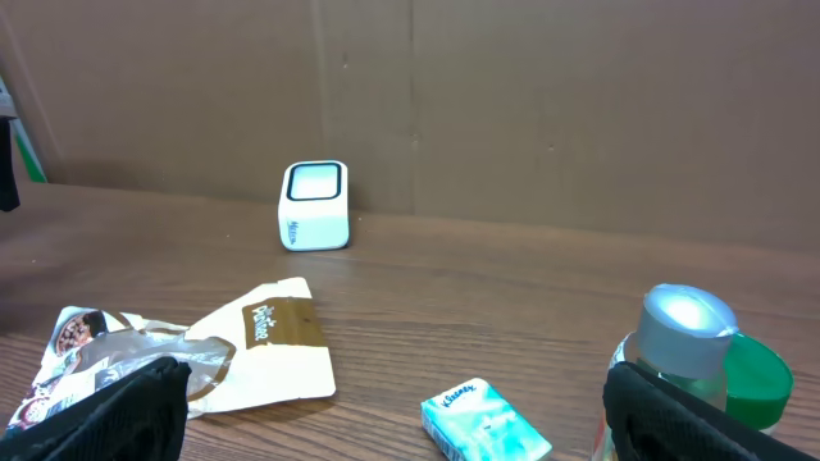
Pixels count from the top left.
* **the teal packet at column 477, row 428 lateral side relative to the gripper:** Right
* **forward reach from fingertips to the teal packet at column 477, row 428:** 12 cm
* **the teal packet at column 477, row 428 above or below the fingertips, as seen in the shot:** Below
